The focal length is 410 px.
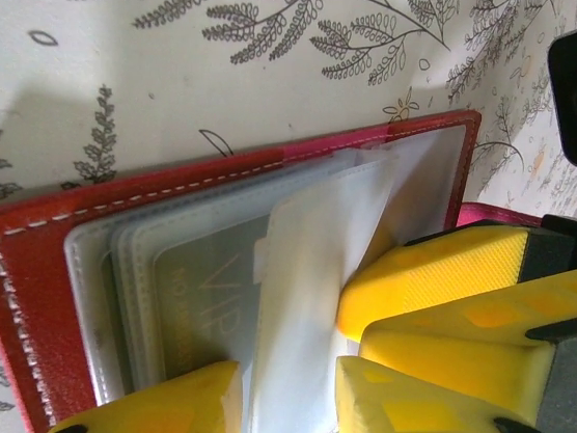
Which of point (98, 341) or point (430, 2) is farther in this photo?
point (430, 2)

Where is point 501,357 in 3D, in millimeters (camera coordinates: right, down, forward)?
(41, 27, 77)

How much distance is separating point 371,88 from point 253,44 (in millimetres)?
42

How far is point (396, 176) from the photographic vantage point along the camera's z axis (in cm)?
13.0

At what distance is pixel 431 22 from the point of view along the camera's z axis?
0.380 feet

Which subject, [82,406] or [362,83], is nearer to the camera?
[82,406]

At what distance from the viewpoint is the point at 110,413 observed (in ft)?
0.216

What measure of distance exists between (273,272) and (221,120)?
37 mm

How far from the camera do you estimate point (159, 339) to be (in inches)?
3.05

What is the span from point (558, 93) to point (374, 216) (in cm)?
7.3

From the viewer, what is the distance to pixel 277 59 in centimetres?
8.3

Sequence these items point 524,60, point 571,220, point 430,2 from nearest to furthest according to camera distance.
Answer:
point 430,2 → point 571,220 → point 524,60

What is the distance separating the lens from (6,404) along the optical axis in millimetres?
69

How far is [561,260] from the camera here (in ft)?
0.429

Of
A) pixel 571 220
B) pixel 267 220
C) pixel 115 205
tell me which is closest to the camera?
pixel 115 205

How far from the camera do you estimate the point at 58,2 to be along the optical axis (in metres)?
0.054

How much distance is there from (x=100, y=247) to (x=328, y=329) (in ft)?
0.268

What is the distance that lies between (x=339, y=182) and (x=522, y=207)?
21.7 cm

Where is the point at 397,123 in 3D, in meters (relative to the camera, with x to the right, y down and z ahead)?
(0.033, -0.028, 0.123)

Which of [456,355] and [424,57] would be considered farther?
[424,57]

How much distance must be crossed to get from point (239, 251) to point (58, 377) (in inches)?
1.59

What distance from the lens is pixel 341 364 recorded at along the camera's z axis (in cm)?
8.4

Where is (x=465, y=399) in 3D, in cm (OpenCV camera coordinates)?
(3.1, 3.2, 6.9)
